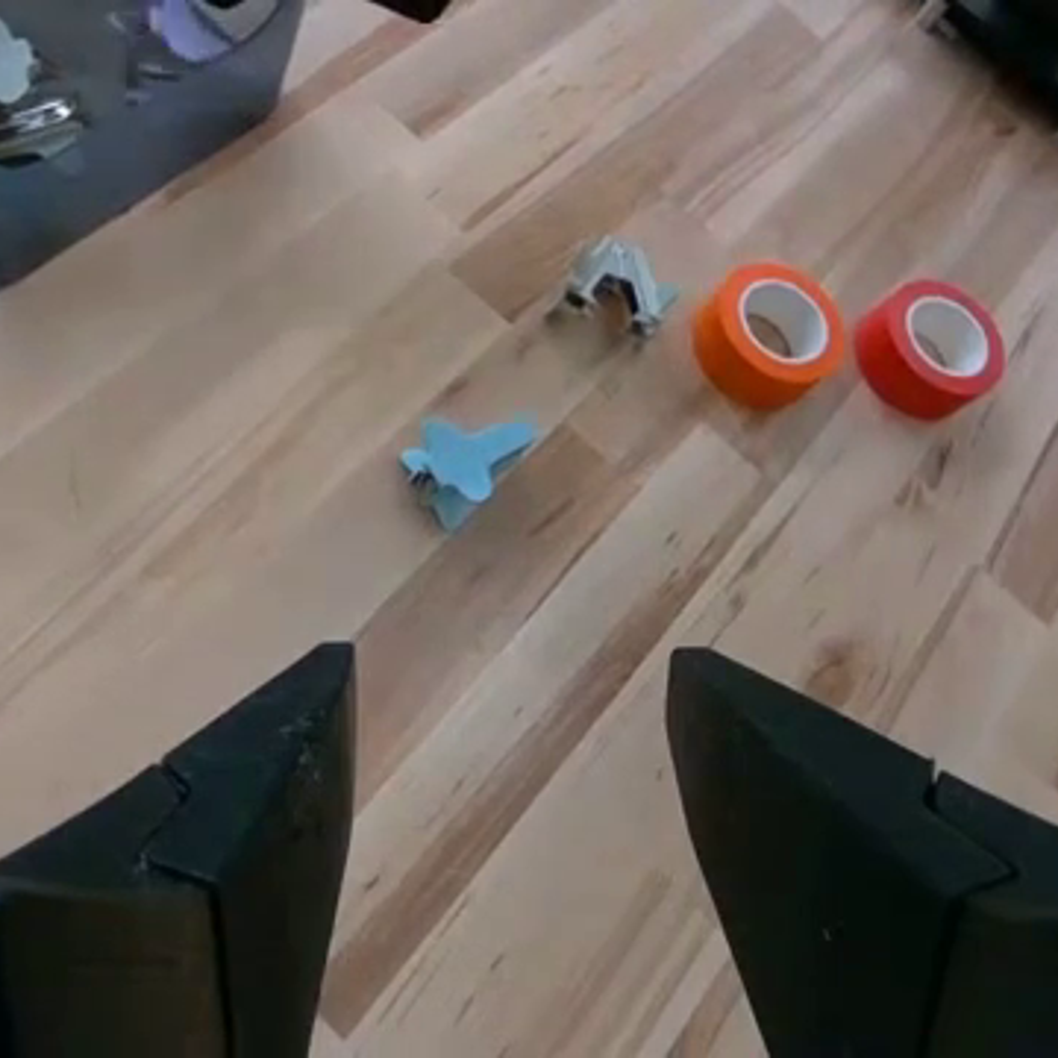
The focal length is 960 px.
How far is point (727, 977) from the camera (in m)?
0.339
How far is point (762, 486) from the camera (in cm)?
41.7
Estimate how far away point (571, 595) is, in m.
0.376
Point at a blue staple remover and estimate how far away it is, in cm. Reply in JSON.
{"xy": [462, 456], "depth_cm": 35.9}
